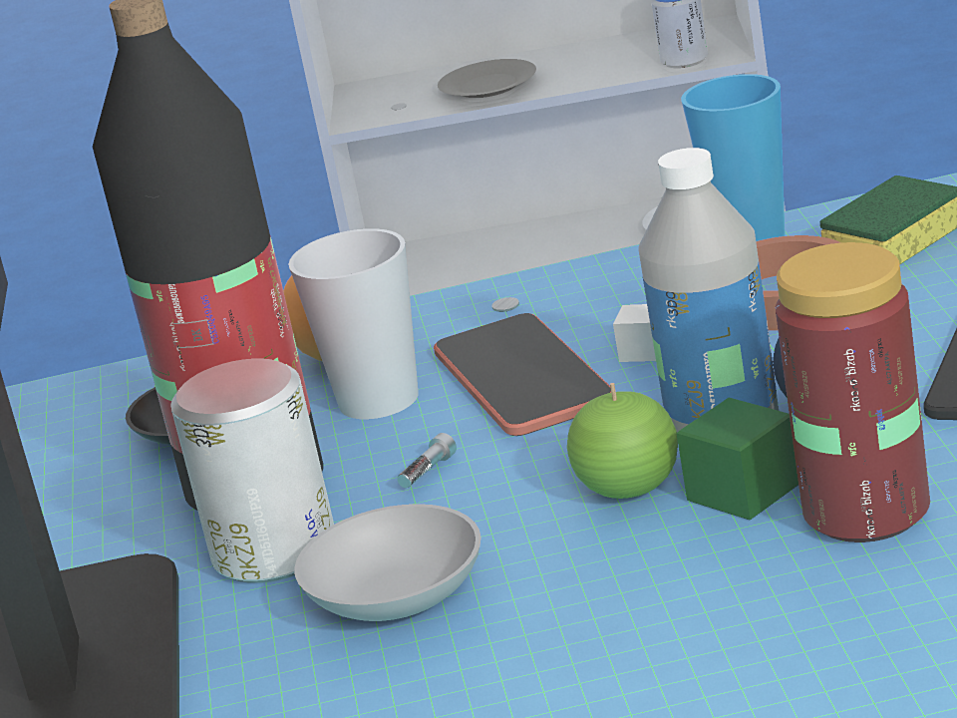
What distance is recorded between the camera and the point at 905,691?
1141 millimetres

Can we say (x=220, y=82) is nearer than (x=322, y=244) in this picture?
No

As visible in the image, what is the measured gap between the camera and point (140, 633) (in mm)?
1297

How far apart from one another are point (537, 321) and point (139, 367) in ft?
0.937

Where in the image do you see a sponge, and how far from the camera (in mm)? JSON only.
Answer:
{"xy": [896, 216], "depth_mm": 1573}

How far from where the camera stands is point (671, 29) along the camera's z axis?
10.779ft

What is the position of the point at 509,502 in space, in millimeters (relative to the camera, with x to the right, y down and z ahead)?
(18, 84, 1377)

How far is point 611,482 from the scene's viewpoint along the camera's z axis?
4.365 ft

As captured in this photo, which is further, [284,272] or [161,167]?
[284,272]

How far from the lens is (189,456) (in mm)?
1319

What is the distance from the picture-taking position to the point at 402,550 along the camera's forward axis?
1333 mm

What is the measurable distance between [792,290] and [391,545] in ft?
0.920

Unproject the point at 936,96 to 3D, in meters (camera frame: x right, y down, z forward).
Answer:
(0.743, -0.426, 3.824)

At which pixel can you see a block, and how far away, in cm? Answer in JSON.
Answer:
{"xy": [634, 334], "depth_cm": 150.4}

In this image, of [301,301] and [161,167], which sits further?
[301,301]

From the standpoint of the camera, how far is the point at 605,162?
3.580m

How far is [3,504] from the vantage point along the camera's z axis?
120.5 cm

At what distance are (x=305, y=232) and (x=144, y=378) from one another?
216.2 cm

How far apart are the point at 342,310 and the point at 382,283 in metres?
0.030
